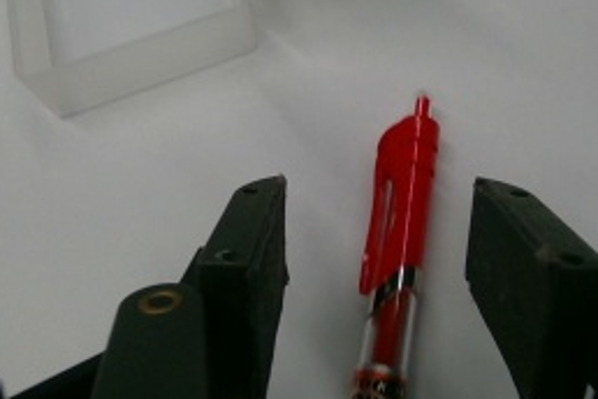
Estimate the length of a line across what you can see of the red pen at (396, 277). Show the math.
True size ≈ 1.4 cm
Endpoints: (363, 273), (418, 280)
Apparent size = sqrt((418 - 363)^2 + (280 - 273)^2) = 55 px
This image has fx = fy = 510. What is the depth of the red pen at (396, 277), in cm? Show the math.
Distance from the camera = focal length * true size / apparent size = 510 * 1.4 / 55 = 13.0 cm
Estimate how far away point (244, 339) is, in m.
0.071
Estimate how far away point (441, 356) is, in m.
0.116
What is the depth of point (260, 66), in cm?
16.5
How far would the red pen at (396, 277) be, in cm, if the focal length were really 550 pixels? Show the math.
Distance from the camera = focal length * true size / apparent size = 550 * 1.4 / 55 = 14.0 cm
